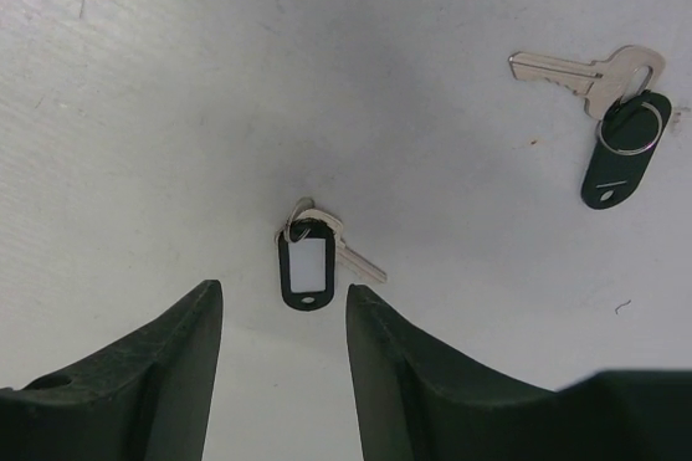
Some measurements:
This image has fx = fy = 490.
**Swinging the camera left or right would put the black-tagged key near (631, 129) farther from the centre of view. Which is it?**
Left.

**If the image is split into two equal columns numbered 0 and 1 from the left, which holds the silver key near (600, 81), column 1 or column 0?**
Column 1.

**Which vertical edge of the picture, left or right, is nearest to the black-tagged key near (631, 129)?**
Right.

